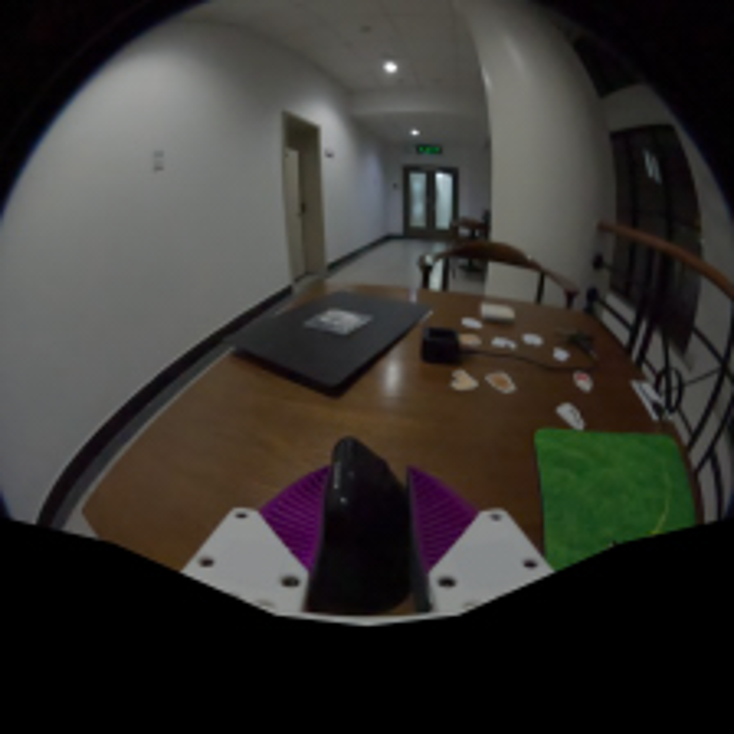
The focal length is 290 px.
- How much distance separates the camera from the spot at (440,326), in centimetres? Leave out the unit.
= 47.0
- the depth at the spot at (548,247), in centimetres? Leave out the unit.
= 114.6
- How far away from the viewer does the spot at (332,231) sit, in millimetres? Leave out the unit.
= 3575
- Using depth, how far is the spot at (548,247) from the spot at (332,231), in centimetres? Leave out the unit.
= 305.8
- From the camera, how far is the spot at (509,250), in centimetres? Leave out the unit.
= 106.1
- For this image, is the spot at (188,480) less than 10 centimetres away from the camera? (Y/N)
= N.
